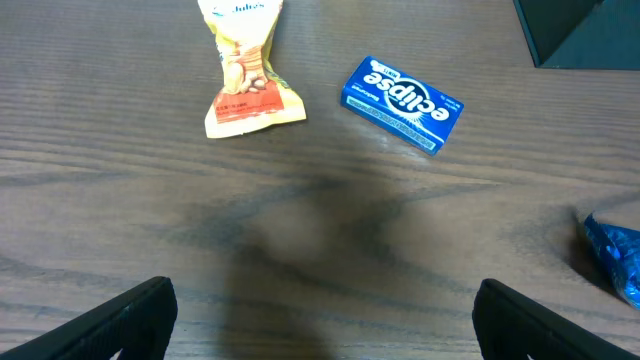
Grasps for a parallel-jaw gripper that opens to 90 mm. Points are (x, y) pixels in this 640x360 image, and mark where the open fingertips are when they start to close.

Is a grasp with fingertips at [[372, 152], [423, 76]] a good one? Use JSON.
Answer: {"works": true}

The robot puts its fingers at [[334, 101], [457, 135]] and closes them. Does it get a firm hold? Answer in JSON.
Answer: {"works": true}

